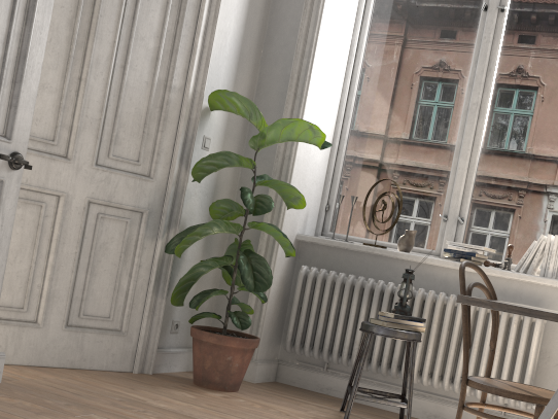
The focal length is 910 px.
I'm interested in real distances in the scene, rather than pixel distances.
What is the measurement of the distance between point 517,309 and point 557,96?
2.57 meters

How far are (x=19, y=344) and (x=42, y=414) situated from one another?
3.49 feet

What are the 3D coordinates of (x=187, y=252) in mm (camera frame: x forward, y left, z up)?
(5323, 528, -253)

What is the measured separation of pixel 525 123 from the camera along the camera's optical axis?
5.44 metres

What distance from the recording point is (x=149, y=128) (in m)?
5.00

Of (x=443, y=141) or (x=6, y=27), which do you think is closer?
(x=6, y=27)

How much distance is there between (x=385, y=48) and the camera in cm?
592

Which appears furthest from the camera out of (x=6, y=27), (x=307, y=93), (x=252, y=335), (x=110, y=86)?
(x=307, y=93)

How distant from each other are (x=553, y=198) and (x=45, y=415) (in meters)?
3.18

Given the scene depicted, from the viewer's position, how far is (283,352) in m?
5.71

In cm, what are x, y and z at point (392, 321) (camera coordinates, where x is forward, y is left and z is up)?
(481, -61, -60)

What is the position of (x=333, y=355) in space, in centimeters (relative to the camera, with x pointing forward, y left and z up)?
(536, -32, -87)

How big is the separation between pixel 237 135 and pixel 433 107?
4.06 ft

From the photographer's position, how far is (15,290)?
15.1 feet

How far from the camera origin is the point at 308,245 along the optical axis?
18.8 ft

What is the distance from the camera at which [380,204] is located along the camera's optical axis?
228 inches

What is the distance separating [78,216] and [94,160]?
303 mm

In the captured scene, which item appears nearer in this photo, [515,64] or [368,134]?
[515,64]

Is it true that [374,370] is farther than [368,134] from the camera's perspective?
No

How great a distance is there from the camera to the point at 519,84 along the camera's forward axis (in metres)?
5.49

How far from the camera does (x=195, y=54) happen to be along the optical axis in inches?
201

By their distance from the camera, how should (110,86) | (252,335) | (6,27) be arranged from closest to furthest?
(6,27) < (110,86) < (252,335)

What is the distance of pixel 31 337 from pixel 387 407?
2.09m
